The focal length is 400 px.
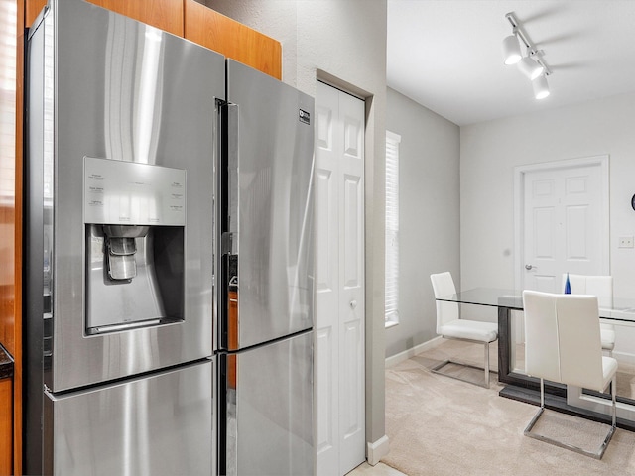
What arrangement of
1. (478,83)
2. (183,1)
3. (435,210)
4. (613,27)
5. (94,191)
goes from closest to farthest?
(94,191) < (183,1) < (613,27) < (478,83) < (435,210)

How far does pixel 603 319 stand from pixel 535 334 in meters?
0.45

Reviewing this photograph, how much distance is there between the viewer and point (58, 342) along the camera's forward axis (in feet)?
2.95

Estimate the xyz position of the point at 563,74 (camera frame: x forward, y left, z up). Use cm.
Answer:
(362, -220, 146)

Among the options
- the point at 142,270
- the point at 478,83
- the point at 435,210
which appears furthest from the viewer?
the point at 435,210

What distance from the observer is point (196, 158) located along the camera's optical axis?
3.83 ft

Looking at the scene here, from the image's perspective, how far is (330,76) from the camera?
6.34 feet

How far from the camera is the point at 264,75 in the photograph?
4.51 feet

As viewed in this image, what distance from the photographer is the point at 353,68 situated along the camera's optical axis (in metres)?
2.06

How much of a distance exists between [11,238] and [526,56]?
138 inches

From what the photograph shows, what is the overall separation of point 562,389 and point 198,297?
10.3 ft

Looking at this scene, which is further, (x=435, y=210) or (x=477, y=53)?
(x=435, y=210)

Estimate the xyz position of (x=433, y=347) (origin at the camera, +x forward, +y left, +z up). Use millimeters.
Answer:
(4629, -1322, -1254)

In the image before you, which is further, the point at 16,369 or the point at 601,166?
the point at 601,166

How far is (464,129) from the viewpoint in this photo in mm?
5227

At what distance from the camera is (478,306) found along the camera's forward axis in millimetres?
5082

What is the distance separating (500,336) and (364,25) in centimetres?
275

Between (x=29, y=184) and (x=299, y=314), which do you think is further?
(x=299, y=314)

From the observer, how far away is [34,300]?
1004 millimetres

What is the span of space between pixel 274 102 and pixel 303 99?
176mm

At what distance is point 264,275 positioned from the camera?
1.36m

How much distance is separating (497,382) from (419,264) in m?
1.40

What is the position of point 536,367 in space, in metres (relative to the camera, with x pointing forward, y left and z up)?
(2.58, -1.39, -0.82)
